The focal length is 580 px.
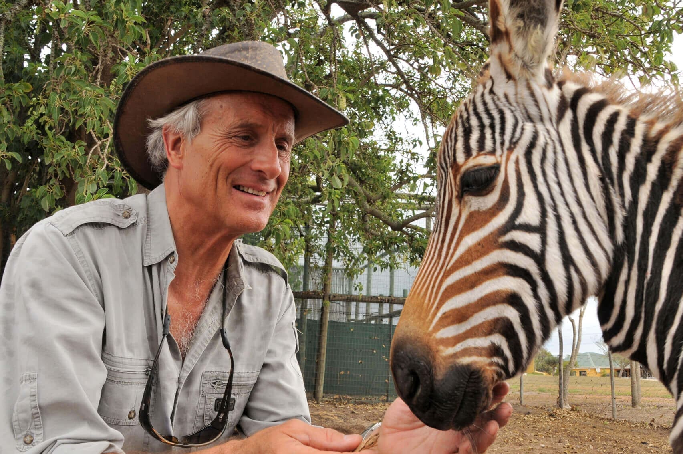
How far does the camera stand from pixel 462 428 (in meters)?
1.62

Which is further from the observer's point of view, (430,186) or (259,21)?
(430,186)

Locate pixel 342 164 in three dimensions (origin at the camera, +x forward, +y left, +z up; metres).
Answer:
(5.25, -0.01, 0.56)

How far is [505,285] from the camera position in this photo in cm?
153

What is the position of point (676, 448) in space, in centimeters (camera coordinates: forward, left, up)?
(129, -74, -49)

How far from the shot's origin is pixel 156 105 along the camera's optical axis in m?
2.56

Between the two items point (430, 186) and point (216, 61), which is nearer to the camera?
point (216, 61)

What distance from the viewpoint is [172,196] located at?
247 centimetres

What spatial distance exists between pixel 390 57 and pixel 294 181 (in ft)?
6.41

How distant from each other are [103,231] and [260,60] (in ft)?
3.07

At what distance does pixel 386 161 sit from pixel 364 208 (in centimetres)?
115

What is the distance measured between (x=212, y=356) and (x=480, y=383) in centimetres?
126

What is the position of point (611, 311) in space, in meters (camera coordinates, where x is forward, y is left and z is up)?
(1.61, -0.75, -0.23)

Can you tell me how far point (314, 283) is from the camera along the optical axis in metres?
11.8

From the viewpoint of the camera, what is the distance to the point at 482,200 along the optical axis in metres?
1.60

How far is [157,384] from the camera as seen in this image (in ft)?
7.11

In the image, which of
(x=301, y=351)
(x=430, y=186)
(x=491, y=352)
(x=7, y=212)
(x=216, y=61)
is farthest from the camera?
(x=301, y=351)

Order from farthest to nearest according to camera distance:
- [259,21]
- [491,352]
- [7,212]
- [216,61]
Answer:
[7,212]
[259,21]
[216,61]
[491,352]

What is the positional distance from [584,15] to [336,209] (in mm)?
3252

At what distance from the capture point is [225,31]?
6348 mm

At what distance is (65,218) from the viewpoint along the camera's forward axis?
2.08 metres

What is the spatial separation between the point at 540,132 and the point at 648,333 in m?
0.61

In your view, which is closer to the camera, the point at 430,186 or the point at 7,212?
the point at 430,186
